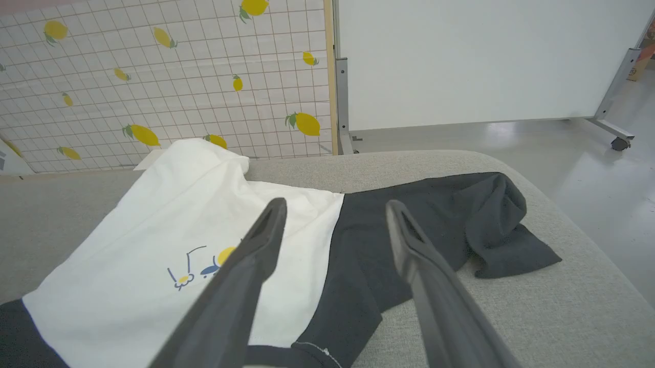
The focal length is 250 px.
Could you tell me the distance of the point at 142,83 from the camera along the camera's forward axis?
2.524 feet

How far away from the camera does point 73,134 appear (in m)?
0.868

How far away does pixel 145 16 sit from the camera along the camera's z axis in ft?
2.162

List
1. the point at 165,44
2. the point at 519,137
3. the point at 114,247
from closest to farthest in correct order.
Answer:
1. the point at 114,247
2. the point at 165,44
3. the point at 519,137

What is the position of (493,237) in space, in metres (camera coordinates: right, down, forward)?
(0.168, 0.056, 0.250)

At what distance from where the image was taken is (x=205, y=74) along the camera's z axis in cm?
76.0

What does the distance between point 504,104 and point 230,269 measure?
1.272 meters

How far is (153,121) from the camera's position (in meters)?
0.849

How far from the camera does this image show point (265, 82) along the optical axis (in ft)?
2.551

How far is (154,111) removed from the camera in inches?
32.62

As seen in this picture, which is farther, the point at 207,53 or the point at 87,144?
the point at 87,144

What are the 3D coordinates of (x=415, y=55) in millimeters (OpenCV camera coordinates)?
(324, -462, 906)

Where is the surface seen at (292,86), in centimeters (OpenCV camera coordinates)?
(-10.9, -30.2, 78.7)

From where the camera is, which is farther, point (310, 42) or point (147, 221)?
point (310, 42)

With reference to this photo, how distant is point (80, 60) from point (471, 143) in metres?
1.450

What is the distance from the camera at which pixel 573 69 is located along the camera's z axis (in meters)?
0.938

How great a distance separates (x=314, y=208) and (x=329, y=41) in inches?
23.56

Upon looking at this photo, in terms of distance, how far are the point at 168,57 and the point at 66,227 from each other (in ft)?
2.031

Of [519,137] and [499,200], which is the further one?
[519,137]

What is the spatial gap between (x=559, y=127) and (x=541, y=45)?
48.6 centimetres

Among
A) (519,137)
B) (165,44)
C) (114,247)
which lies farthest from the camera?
(519,137)

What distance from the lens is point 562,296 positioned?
21.9cm

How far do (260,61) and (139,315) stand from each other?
71.2cm
